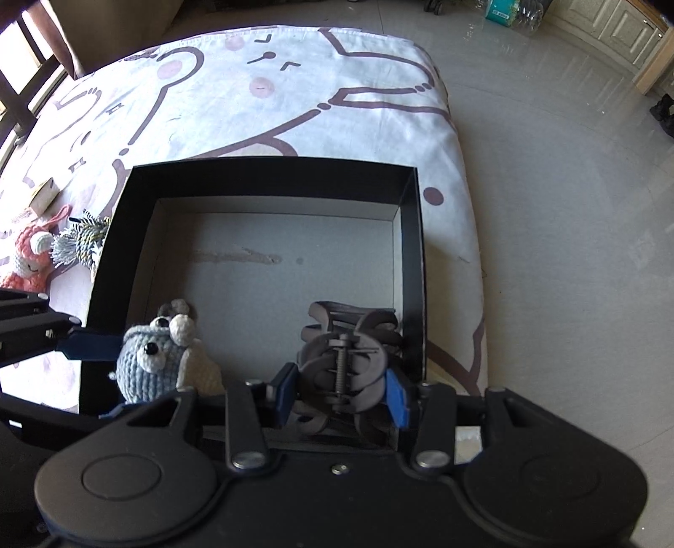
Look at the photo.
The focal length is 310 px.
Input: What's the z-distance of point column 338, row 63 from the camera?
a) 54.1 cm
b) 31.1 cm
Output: b) 31.1 cm
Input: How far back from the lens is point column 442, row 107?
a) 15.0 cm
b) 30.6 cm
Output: b) 30.6 cm
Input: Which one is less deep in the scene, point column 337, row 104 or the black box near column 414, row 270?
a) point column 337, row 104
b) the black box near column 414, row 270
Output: b) the black box near column 414, row 270
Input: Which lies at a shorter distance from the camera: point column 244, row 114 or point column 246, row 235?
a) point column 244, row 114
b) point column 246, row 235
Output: b) point column 246, row 235
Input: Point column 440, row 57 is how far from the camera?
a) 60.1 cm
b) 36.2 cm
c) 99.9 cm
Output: a) 60.1 cm
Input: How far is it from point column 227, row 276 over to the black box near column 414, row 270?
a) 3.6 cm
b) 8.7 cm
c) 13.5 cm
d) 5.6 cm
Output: c) 13.5 cm
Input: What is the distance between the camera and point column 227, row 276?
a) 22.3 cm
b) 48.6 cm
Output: a) 22.3 cm
